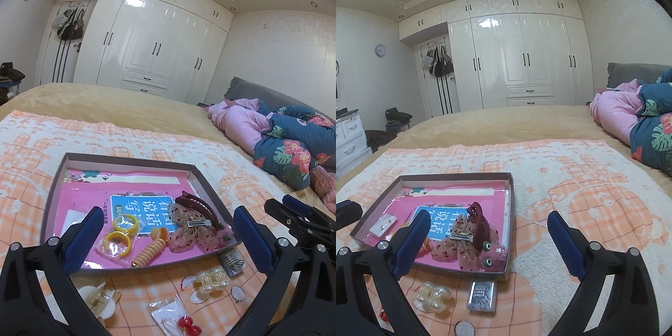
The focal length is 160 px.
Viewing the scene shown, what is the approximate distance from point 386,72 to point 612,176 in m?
2.966

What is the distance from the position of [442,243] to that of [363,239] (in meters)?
0.193

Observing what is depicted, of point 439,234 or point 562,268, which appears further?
point 439,234

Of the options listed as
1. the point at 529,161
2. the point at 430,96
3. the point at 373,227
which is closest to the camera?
the point at 373,227

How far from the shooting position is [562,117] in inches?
39.85

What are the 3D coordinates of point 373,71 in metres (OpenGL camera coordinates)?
(-1.842, 1.443, -1.378)

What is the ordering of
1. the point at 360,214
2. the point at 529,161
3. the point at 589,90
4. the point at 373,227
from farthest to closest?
the point at 589,90
the point at 529,161
the point at 373,227
the point at 360,214

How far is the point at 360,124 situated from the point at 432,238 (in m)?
1.690

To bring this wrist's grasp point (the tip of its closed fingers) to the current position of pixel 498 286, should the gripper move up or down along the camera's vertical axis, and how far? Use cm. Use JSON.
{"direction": "down", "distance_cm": 11.7}

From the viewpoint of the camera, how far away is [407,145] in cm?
73.4

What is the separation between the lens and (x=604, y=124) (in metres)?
0.681

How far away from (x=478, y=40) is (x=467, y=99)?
3.529ft

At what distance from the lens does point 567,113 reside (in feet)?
3.664

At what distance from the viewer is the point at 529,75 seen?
7.280 feet

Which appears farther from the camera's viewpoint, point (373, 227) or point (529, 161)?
point (529, 161)

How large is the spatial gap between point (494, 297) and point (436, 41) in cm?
369.1

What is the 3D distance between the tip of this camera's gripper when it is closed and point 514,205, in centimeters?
18.2

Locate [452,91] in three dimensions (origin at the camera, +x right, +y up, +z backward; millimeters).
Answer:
(-1006, 1559, -2812)

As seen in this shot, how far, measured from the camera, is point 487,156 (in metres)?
0.491

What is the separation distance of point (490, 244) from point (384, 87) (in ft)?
8.910

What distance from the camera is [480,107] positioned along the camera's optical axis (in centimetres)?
249.7

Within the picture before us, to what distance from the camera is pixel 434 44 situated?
89.64 inches

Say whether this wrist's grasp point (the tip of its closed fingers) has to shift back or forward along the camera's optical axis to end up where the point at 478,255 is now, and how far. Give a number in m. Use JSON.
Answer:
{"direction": "forward", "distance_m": 0.062}

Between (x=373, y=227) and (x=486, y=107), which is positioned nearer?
(x=373, y=227)

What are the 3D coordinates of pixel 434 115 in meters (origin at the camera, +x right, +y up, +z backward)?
(-1.493, 1.158, -3.086)

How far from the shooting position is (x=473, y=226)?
0.233m

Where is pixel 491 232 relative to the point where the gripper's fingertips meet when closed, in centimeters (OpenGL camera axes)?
(-0.7, -5.9, -9.7)
